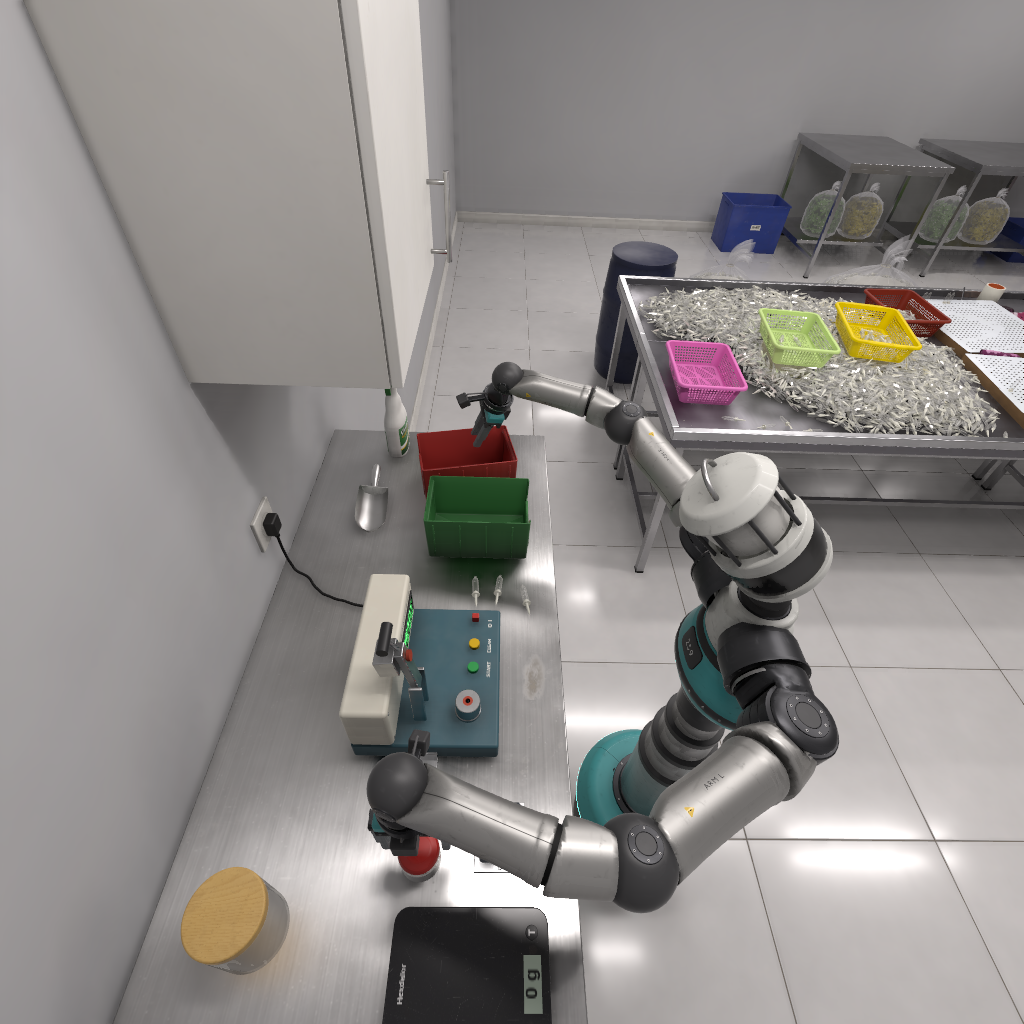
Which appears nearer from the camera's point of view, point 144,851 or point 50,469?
point 50,469

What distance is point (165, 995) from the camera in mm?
728

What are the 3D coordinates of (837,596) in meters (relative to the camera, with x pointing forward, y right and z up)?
(2.392, 1.424, -0.370)

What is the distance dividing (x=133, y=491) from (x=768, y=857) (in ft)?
6.334

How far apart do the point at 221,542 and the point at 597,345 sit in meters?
2.961

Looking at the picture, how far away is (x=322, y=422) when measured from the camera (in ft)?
4.927

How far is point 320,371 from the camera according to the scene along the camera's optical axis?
83.2 cm

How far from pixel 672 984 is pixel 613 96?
6.072m

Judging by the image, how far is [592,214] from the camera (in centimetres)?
558.2

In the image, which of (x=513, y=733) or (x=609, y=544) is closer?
(x=513, y=733)

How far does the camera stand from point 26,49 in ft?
1.795

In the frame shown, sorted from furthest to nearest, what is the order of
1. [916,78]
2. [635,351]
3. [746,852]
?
[916,78], [635,351], [746,852]

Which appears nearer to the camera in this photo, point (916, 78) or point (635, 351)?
point (635, 351)

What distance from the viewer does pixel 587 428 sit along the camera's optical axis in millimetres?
3189

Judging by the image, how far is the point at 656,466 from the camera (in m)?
1.037

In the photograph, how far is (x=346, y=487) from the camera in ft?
4.704

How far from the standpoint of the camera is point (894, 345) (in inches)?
81.33

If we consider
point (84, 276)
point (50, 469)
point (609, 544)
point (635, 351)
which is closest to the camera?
point (50, 469)

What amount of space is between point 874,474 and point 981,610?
0.892 metres

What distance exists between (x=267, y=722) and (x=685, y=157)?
19.860 ft

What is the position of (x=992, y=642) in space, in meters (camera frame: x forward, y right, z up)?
(2.255, 1.983, -0.538)

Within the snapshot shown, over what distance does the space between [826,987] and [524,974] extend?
1268 mm

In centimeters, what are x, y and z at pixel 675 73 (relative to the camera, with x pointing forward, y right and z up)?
(478.3, 143.1, 383.7)
